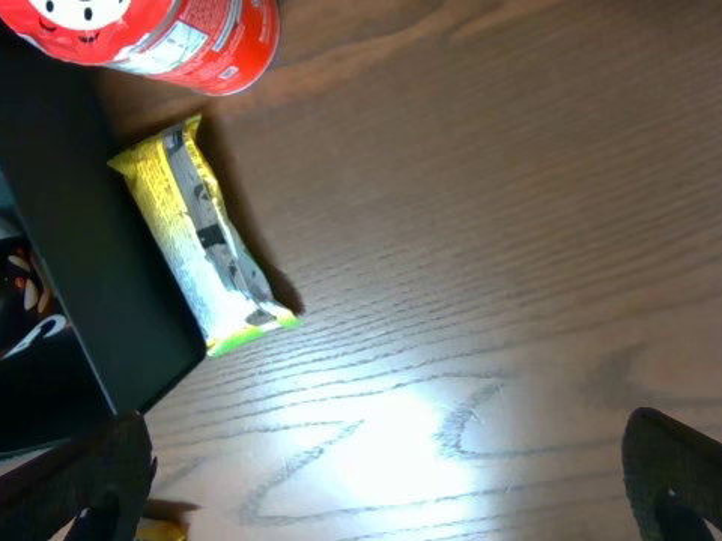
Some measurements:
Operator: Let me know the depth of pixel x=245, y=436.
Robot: roughly 306 millimetres
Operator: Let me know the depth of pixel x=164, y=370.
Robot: roughly 253 millimetres
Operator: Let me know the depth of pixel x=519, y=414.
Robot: roughly 276 millimetres
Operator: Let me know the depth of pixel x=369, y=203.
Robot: roughly 261 millimetres
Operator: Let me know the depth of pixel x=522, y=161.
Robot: roughly 244 millimetres
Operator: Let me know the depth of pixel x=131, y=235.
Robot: roughly 258 millimetres
